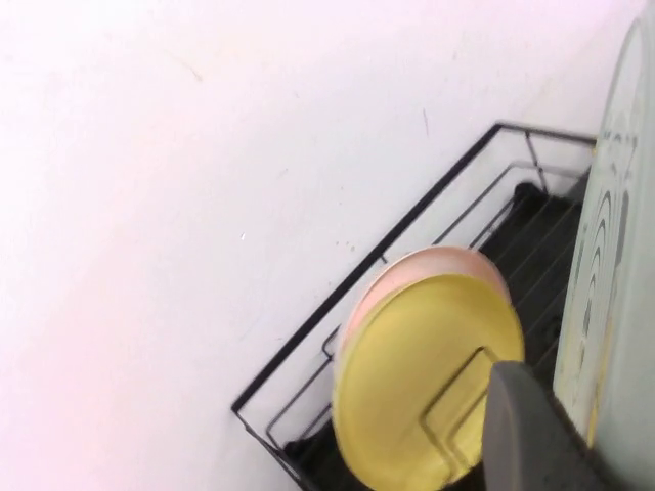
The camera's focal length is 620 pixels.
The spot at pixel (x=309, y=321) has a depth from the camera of 0.63 m.
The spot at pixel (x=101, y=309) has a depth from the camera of 0.52 m.
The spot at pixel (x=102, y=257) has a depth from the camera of 0.51 m.
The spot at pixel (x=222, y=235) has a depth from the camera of 0.56 m.
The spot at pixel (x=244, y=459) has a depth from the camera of 0.64 m.
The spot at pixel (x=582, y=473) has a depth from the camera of 0.08 m.
